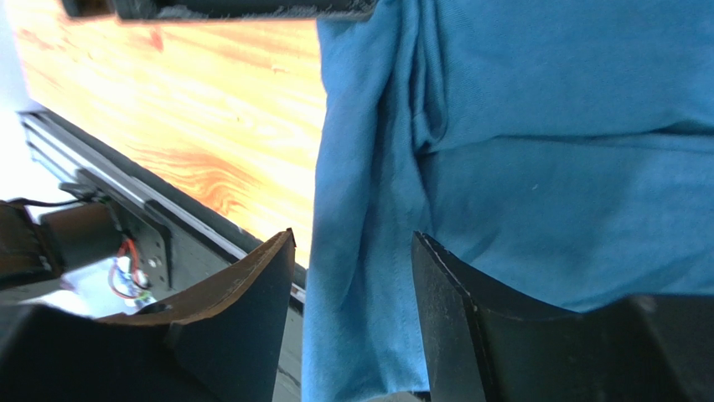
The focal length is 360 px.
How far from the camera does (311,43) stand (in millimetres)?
180

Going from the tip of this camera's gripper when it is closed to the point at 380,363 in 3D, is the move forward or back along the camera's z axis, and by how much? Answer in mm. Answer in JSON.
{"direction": "forward", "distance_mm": 24}

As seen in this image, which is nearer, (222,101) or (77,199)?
(222,101)

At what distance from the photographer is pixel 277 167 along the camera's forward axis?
8.72 inches

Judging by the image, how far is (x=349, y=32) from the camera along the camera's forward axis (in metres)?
0.142

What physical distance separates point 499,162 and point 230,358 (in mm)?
108

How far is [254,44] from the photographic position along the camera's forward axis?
20.4cm

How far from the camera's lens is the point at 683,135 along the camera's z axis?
3.96 inches

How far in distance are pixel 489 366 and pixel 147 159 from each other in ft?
1.128

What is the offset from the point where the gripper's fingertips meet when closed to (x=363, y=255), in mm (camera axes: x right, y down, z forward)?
(5, 8, 13)

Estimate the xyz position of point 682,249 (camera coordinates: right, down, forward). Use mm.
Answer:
(96, 15, 105)

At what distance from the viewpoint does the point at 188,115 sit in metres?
0.266

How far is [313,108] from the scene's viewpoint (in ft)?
0.626

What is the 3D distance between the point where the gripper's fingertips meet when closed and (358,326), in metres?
0.045

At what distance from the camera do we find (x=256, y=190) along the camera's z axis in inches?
9.45

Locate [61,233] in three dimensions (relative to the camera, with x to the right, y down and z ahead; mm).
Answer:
(-271, 32, 333)

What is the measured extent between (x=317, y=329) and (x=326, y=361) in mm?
15

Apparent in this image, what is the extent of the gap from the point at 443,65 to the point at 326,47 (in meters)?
0.049

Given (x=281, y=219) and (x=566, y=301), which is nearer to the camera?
(x=566, y=301)

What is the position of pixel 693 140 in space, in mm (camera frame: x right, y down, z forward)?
(93, -16, 98)

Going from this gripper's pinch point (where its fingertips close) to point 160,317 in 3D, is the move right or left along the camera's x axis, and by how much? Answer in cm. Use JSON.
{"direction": "left", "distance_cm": 3.4}

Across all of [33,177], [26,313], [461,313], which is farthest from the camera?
[33,177]

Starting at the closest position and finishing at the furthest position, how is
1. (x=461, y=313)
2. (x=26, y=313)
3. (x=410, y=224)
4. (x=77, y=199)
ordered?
1. (x=26, y=313)
2. (x=461, y=313)
3. (x=410, y=224)
4. (x=77, y=199)

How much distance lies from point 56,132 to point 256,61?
1.430 ft

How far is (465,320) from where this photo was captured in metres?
0.076

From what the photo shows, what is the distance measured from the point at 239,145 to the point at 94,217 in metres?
0.224

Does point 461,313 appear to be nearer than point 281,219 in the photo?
Yes
